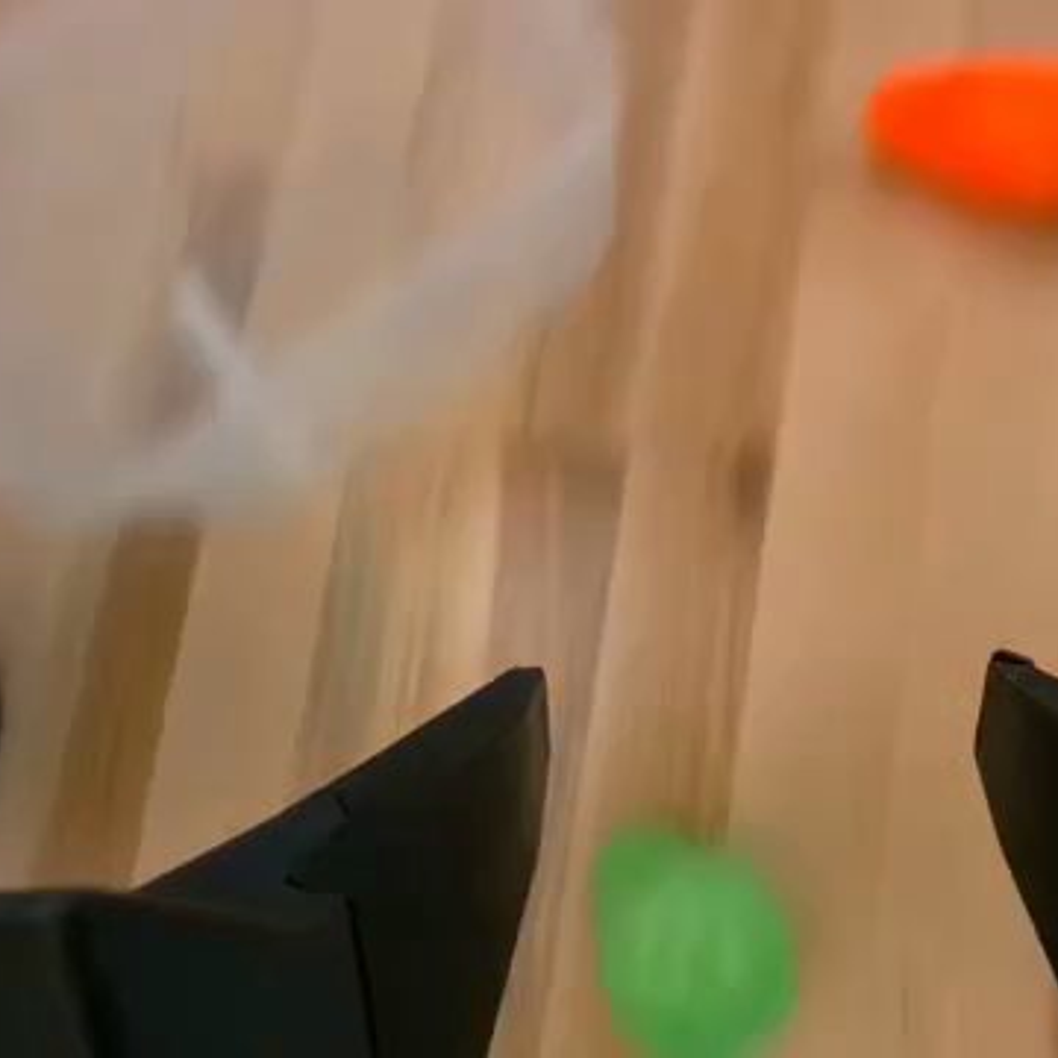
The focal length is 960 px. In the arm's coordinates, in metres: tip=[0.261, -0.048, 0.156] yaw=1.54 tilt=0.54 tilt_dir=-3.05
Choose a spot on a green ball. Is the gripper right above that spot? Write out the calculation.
Green ball: at (689, 938)
Spot straight below the gripper: (747, 712)
Error right in the picture ≈ -0.015 m
Error up in the picture ≈ -0.054 m
Picture right, in the arm's axes = (cos(yaw), sin(yaw)) = (cos(1.54), sin(1.54)) = (0.031, 1.000)
Picture up, in the arm's axes = (-sin(yaw), cos(yaw)) = (-1.000, 0.031)
Move = error right * picture right + error up * picture up = -0.015 * (0.031, 1.000) + (-0.054) * (-1.000, 0.031) = (0.054, -0.017) m
Target = tip + move = (0.261, -0.048) + (0.054, -0.017) = (0.315, -0.065) m
Distance to move = sqrt(0.054^2 + (-0.017)^2) = 0.057 m
Lined up (within 0.02 m)? 0.057 >= 0.02, so no
